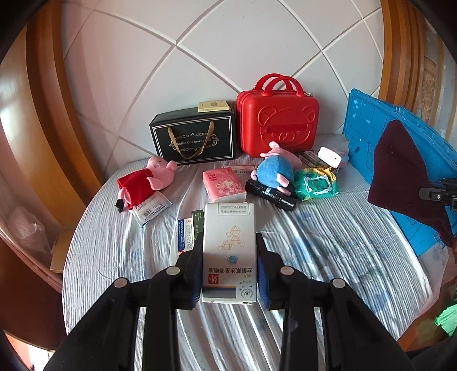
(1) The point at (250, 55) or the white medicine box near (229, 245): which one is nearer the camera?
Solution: The white medicine box near (229, 245).
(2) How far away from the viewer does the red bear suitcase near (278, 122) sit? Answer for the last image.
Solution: Around 0.517 m.
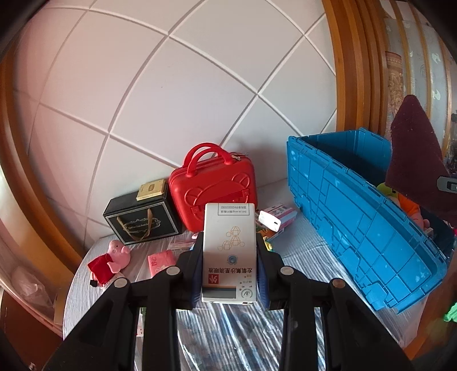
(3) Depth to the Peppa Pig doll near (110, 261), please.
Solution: Around 0.487 m.
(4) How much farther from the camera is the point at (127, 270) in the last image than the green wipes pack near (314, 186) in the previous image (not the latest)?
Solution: 0.069 m.
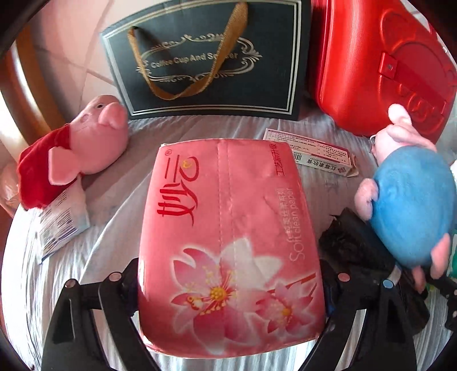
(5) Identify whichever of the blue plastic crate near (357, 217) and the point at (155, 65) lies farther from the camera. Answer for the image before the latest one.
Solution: The point at (155, 65).
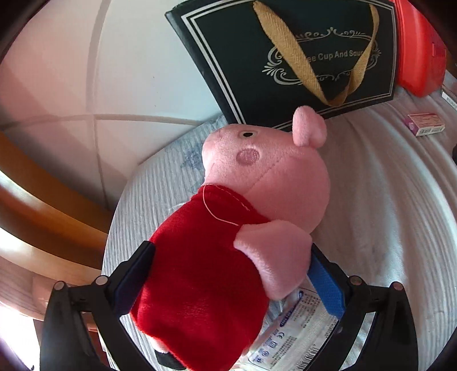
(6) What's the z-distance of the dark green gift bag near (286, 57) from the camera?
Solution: Around 0.104 m.
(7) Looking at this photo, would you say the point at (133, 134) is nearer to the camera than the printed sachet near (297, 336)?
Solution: Nope.
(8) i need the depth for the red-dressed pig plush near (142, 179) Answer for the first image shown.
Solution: Around 0.449 m.
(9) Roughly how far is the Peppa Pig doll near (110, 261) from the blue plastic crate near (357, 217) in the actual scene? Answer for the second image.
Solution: Around 0.738 m.
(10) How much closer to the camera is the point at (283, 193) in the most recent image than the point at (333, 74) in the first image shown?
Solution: 0.465 m.
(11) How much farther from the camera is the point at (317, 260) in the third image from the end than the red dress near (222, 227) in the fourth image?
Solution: 0.386 m.
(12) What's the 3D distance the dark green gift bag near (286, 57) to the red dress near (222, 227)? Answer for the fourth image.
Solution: Around 0.137 m.
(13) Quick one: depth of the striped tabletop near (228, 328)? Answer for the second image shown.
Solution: Around 0.356 m.
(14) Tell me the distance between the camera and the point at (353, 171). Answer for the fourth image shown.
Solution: Around 0.141 m.
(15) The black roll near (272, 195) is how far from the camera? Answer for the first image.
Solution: Around 0.457 m.
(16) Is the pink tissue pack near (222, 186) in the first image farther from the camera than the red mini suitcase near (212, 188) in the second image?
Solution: Nope.
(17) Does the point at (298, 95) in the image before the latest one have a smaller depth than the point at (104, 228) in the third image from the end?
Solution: Yep.
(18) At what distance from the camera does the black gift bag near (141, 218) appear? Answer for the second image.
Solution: Around 0.576 m.
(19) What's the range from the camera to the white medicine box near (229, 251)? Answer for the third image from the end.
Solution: Around 0.094 m.
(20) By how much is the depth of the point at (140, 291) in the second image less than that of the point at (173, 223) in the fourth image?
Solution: 0.031 m.
